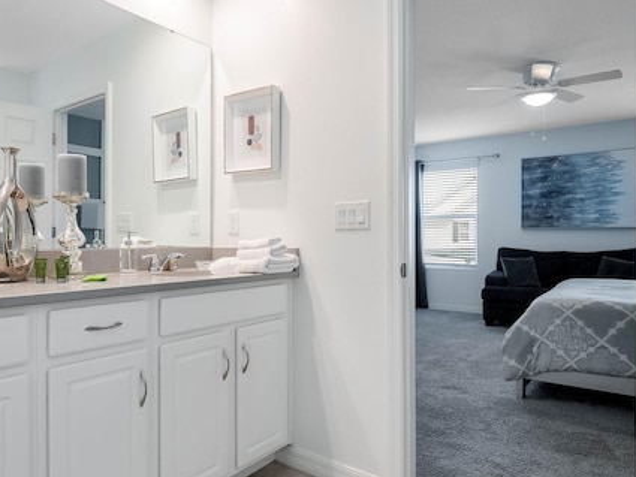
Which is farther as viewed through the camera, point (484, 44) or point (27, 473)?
point (484, 44)

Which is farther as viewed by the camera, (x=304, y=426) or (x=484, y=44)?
(x=484, y=44)

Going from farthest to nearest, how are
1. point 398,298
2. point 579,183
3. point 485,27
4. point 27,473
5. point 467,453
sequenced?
point 579,183
point 485,27
point 467,453
point 398,298
point 27,473

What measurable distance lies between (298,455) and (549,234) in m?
5.24

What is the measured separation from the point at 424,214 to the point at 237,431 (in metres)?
5.77

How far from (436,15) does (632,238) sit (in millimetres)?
4058

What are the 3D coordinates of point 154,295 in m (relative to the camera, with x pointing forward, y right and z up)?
(1.57, -0.53, -0.19)

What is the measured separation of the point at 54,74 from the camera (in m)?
1.93

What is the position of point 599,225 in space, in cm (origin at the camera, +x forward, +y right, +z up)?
(609, 319, 15)

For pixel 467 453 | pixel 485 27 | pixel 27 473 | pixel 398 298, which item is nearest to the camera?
pixel 27 473

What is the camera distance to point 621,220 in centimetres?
596

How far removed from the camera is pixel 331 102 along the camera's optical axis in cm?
213

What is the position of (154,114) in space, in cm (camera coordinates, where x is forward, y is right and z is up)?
(235, -79, 60)

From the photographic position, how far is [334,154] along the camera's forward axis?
6.98 feet

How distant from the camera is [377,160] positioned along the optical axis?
2013mm

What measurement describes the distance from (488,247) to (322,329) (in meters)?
5.15

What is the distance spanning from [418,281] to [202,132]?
5.30 m

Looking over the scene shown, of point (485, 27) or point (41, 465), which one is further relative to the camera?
point (485, 27)

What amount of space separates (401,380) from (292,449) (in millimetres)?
652

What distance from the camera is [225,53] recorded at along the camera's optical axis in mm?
2474

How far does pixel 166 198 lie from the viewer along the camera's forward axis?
237 cm

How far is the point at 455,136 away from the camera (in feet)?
22.2

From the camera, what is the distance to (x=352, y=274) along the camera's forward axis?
81.8 inches
